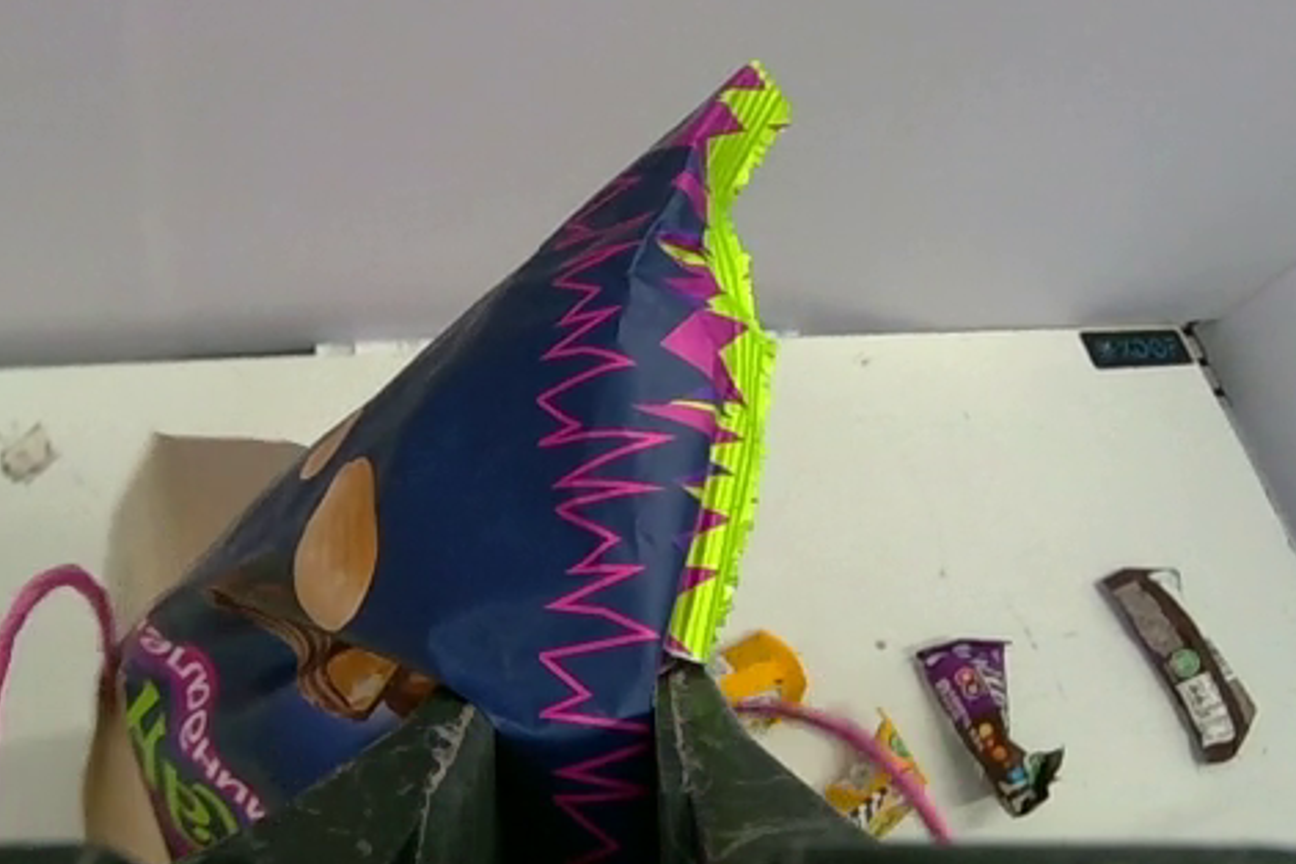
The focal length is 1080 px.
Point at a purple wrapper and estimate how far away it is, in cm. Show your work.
Location: (980, 716)
Edge pixels: (949, 641), (1047, 795)
Apparent size = √((1047 − 949)² + (795 − 641)²) = 183 px
Physical size ≈ 10.1 cm
Depth = focal length × physical size ÷ apparent size = 1080 × 10.1 ÷ 183 = 59.6 cm
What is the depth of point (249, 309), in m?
0.571
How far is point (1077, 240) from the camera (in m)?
0.718
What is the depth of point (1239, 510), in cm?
80.3
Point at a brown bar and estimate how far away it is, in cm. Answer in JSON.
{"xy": [1176, 661], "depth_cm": 69.4}
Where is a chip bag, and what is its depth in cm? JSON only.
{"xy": [540, 488], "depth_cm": 13.0}
